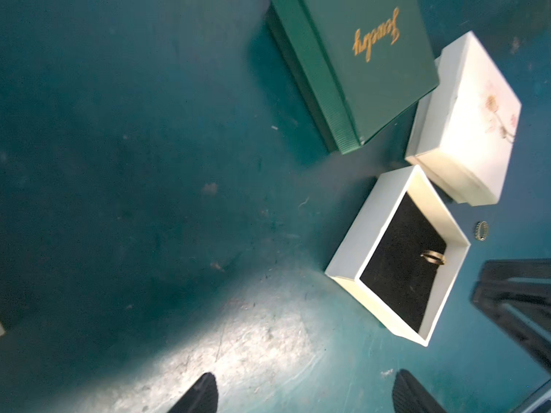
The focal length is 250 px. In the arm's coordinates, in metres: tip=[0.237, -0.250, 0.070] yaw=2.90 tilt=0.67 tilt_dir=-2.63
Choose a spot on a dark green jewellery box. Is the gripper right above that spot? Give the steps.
Dark green jewellery box: pixel (354, 46)
Where the gripper would land: (256, 321)
Offset right in the picture ≈ 0.041 m
Offset up in the picture ≈ 0.140 m
Picture right, in the arm's axes = (cos(yaw), sin(yaw)) = (cos(2.90), sin(2.90)) = (-0.971, 0.239)
Picture up, in the arm's axes = (-sin(yaw), cos(yaw)) = (-0.239, -0.971)
Move = offset right × picture right + offset up × picture up = 0.041 × (-0.971, 0.239) + 0.140 × (-0.239, -0.971) = (-0.073, -0.126) m
Goal = tip + move = (0.237, -0.250) + (-0.073, -0.126) = (0.164, -0.376) m
Distance to move = √((-0.073)² + (-0.126)²) = 0.146 m
Lined up (within 0.02 m)? 0.146 ≥ 0.02, so no
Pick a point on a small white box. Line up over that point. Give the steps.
Small white box: pixel (466, 120)
Where the gripper would land: (256, 321)
Offset right in the picture ≈ 0.142 m
Offset up in the picture ≈ 0.122 m
Picture right, in the arm's axes = (cos(yaw), sin(yaw)) = (cos(2.90), sin(2.90)) = (-0.971, 0.239)
Picture up, in the arm's axes = (-sin(yaw), cos(yaw)) = (-0.239, -0.971)
Move = offset right × picture right + offset up × picture up = 0.142 × (-0.971, 0.239) + 0.122 × (-0.239, -0.971) = (-0.167, -0.085) m
Goal = tip + move = (0.237, -0.250) + (-0.167, -0.085) = (0.070, -0.335) m
Distance to move = √((-0.167)² + (-0.085)²) = 0.187 m
Lined up already (within 0.02 m)? 0.187 ≥ 0.02, so no
